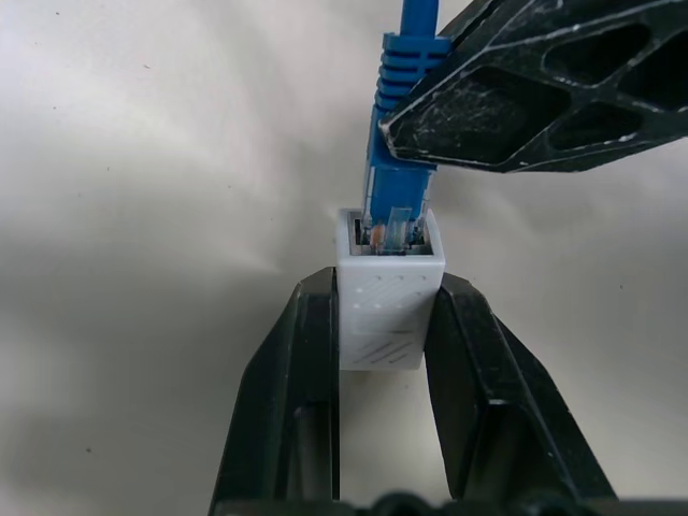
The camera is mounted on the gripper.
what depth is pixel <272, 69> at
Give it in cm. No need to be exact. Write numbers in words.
thirteen centimetres
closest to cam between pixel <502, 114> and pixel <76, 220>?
pixel <502, 114>
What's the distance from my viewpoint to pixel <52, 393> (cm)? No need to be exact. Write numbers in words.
nine centimetres
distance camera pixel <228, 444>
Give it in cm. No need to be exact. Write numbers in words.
six centimetres
